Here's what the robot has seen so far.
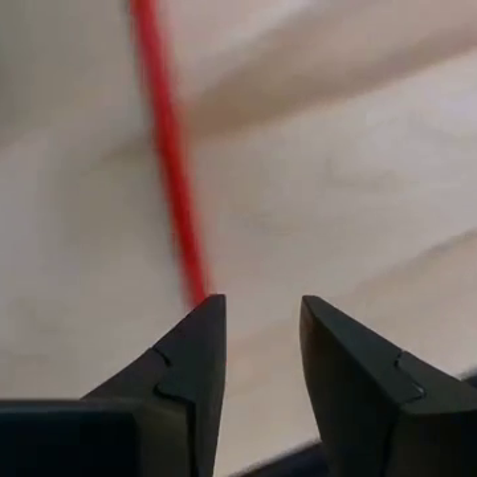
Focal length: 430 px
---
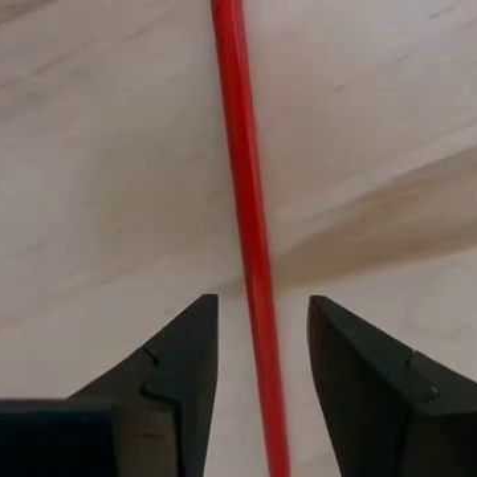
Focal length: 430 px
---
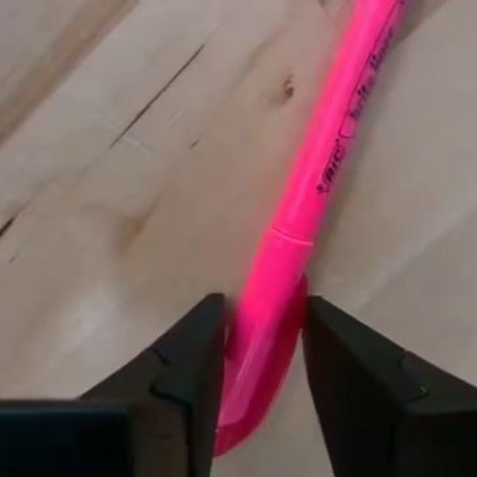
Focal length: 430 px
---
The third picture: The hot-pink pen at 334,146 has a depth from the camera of 8.6 centimeters.
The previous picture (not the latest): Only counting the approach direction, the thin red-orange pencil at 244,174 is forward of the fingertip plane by 1.9 centimeters.
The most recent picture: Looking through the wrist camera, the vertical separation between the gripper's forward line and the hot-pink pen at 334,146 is 4.4 centimeters up.
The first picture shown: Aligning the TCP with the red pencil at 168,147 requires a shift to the left.
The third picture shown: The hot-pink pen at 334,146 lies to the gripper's right.
